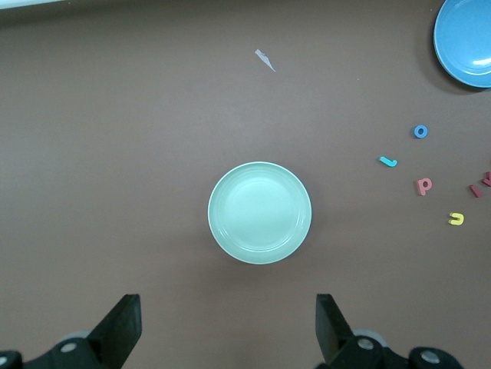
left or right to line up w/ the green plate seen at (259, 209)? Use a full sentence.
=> Relative to the end effector, the green plate seen at (259, 209) falls on the right.
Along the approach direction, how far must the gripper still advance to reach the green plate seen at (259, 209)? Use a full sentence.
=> Along where the gripper points, the separation between its tips and the green plate seen at (259, 209) is 17 in.
